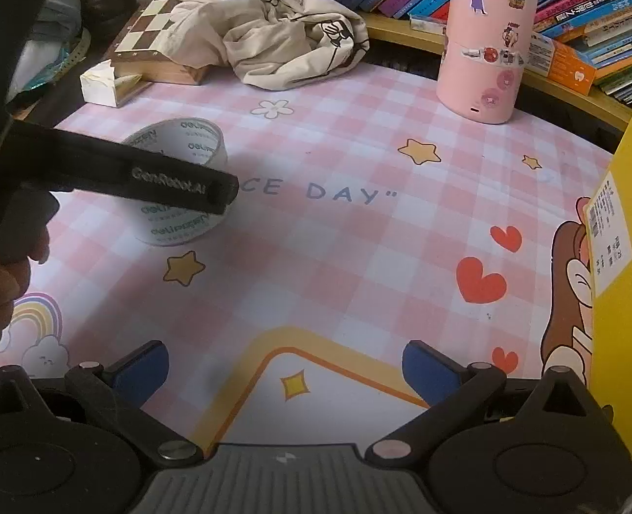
Which is further into the scene, the tape roll near x=178, y=226 or the surface at x=456, y=160? Return JSON.
Answer:
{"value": "surface at x=456, y=160"}
Quick check: how far is the surface at x=90, y=397 from the tape roll near x=178, y=226 (cm)? Return JSON.
Answer:
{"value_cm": 15.6}
Order the surface at x=90, y=397 and the surface at x=497, y=316 by distance to the camera: which is closest? Return JSON.
Answer:
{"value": "surface at x=90, y=397"}
Depth to the surface at x=184, y=141, please. Report lengths in cm. Return JSON.
Answer:
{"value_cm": 24.1}
Is the distance from the camera to the surface at x=508, y=311 greater than the distance to the surface at x=366, y=230? Return JSON.
Answer:
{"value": false}
Tell me how far into the scene the surface at x=483, y=327 sits, measured from the camera. Report lengths in cm. Return JSON.
Answer:
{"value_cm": 18.6}
Tell me the distance between the surface at x=483, y=327 and the surface at x=456, y=160. Report lengths in cm. Return JSON.
Answer:
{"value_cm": 14.9}
